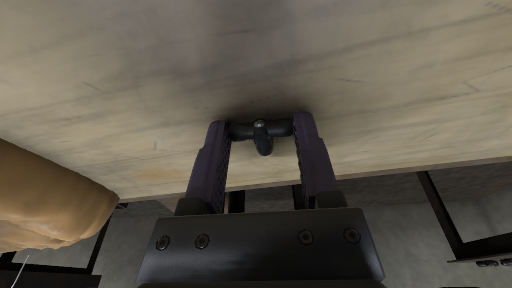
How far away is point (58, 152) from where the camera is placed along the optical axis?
6.32 inches

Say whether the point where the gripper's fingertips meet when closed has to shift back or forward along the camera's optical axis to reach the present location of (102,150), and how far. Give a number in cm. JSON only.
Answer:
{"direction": "forward", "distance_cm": 2.9}

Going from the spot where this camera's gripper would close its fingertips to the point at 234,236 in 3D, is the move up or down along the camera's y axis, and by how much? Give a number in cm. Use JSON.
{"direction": "down", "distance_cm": 3.9}

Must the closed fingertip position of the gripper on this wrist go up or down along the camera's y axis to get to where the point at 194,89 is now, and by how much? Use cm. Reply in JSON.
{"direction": "up", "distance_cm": 1.8}

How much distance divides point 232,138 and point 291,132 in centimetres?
3.4

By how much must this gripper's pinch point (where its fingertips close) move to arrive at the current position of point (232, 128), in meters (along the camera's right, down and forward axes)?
(-0.017, 0.002, -0.007)

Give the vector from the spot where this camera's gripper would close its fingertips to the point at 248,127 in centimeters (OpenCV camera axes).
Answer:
(-0.7, 0.1, -0.7)

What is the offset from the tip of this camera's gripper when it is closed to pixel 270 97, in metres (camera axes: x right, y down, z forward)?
(0.005, -0.015, -0.014)

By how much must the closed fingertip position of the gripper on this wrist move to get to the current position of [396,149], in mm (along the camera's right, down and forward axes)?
(105, 15, 33)

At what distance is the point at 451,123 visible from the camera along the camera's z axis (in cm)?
13.7

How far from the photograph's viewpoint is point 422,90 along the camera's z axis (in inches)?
4.45

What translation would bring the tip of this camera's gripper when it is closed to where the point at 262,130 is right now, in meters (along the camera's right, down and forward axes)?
(0.001, 0.003, -0.010)

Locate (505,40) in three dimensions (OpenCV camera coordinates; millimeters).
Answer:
(106, -44, 90)

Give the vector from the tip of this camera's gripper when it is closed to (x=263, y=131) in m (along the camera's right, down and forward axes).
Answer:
(0.001, 0.004, -0.010)

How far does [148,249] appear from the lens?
67mm

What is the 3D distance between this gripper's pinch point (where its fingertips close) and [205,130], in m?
0.038

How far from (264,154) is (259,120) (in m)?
0.028

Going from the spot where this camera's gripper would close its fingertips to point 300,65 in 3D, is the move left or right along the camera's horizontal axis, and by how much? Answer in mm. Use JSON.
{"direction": "right", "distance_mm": 18}

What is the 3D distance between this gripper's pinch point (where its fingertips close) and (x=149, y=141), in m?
0.081

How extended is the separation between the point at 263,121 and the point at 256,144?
0.020 meters
